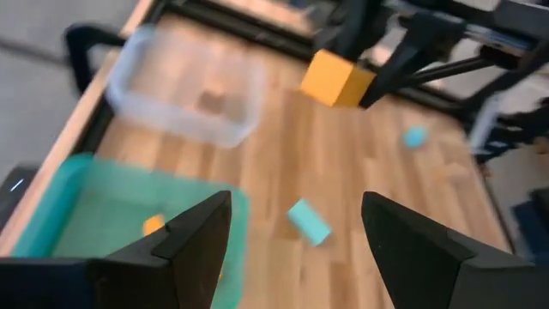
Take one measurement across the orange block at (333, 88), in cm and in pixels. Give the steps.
Physical size: about 3.4 cm
Opposite edges: (326, 104), (347, 60)
Apparent size = sqrt((347 - 326)^2 + (104 - 60)^2) = 49 px
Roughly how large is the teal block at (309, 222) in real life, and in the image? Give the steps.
Physical size: about 6.0 cm
Opposite edges: (294, 206), (324, 239)
Apparent size = sqrt((324 - 294)^2 + (239 - 206)^2) = 45 px
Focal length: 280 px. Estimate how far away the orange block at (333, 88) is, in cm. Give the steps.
Distance = focal length * physical size / apparent size = 280 * 3.4 / 49 = 19.4 cm
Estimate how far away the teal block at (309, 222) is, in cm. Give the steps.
Distance = focal length * physical size / apparent size = 280 * 6.0 / 45 = 37.3 cm
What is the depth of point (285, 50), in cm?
57.5
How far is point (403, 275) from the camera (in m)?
0.079
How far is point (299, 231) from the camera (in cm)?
38.7
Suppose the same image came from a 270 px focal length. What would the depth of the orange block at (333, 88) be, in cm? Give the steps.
Distance = focal length * physical size / apparent size = 270 * 3.4 / 49 = 18.7 cm
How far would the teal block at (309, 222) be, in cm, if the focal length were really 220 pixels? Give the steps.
Distance = focal length * physical size / apparent size = 220 * 6.0 / 45 = 29.3 cm
